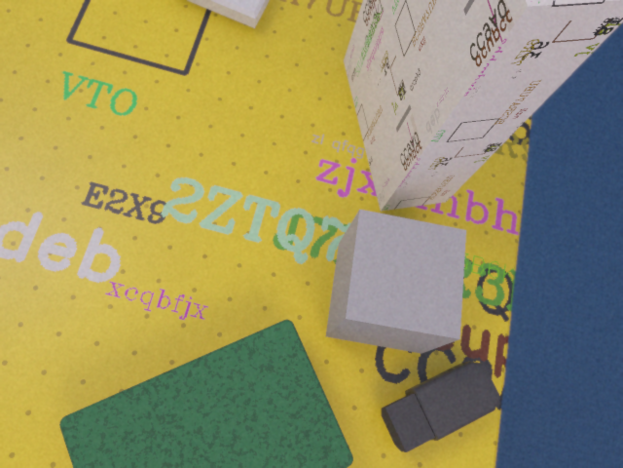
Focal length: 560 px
**Question:** Can you see whether the point at (67, 105) or the plug at (441, 406) is farther from the camera?
**Answer:** The point at (67, 105)

**Question:** How far is the point at (278, 348) from where the picture was taken (millimeters)?
**Answer:** 245mm

**Question:** How much distance separates the camera from the sponge at (217, 413) (millimeters)?
**Answer:** 233mm

**Question:** Quick one: depth of the cube at (397, 283) (millimeters)?
**Answer:** 238mm

**Question:** Please report the distance between the lens and the point at (231, 448). Give it in millimeters.
**Answer:** 229mm

**Question:** The cube at (397, 283) and the plug at (441, 406): distance (millimeters)?
**Answer:** 64mm

